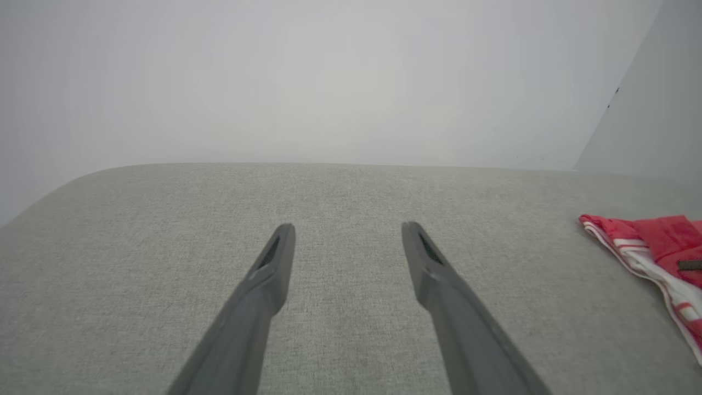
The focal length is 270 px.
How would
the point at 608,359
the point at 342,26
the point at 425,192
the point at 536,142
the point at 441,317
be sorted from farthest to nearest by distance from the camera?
the point at 536,142 > the point at 342,26 > the point at 425,192 > the point at 608,359 > the point at 441,317

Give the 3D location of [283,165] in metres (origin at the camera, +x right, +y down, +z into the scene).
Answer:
(-0.098, -0.034, 0.398)

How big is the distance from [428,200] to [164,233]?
28.3cm

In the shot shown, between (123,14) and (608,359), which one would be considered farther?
(123,14)

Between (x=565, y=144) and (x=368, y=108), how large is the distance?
0.51m

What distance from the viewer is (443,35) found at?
0.49m

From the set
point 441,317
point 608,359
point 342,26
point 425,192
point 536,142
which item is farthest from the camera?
point 536,142

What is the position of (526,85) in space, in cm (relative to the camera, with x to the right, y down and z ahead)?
(37.5, -21.9, 56.9)

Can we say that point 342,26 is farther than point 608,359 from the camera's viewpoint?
Yes

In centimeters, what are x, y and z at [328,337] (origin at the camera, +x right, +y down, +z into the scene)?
(-1.5, 10.0, 18.0)

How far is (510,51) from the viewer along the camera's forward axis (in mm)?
526

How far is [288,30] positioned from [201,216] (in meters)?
0.35

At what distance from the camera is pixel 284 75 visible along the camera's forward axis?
50.5cm

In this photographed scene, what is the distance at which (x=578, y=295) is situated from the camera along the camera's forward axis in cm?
21.5

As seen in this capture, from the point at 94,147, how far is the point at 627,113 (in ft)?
3.97

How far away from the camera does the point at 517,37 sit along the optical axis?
512 millimetres

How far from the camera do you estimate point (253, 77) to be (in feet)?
1.64

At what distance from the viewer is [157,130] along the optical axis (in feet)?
1.74

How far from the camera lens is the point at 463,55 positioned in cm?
51.9

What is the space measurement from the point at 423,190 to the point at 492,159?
1.347 ft

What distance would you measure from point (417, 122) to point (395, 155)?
88mm

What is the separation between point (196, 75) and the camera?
48.6 centimetres

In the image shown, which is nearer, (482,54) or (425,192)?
(425,192)
